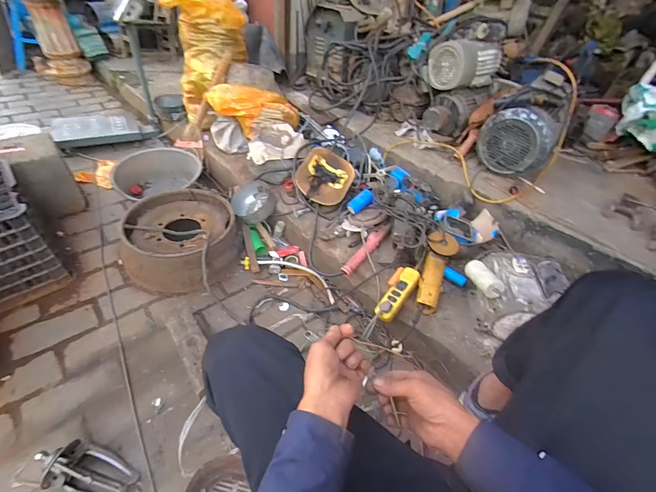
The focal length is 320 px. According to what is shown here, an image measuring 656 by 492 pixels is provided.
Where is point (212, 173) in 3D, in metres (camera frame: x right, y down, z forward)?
(-0.615, -0.384, 1.715)

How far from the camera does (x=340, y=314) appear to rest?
1.162m

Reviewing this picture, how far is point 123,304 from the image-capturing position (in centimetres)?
111.4

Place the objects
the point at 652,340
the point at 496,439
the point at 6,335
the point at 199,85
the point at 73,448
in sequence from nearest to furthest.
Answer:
the point at 496,439 → the point at 652,340 → the point at 73,448 → the point at 6,335 → the point at 199,85

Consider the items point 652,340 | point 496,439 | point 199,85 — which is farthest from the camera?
point 199,85

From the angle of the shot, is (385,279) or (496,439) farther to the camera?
(385,279)

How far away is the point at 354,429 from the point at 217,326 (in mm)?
733

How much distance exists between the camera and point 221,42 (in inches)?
62.85

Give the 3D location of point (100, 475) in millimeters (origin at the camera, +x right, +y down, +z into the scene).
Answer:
(-522, 526, 739)

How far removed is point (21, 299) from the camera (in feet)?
3.611

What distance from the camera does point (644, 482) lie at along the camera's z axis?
0.404 m

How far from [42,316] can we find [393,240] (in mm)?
1199

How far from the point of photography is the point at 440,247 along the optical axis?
108.8cm

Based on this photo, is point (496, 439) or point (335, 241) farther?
point (335, 241)

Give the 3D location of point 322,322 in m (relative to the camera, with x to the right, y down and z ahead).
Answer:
(-0.020, 0.269, 1.129)

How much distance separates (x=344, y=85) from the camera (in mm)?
1759

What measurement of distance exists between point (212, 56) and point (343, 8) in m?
0.723

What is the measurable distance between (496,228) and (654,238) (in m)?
0.492

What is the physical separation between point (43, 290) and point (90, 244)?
0.250 meters

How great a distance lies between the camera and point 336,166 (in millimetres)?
1378

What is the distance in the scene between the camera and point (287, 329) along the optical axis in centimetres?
107.5

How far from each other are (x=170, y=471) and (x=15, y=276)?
0.813 meters

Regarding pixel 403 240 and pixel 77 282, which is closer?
pixel 403 240
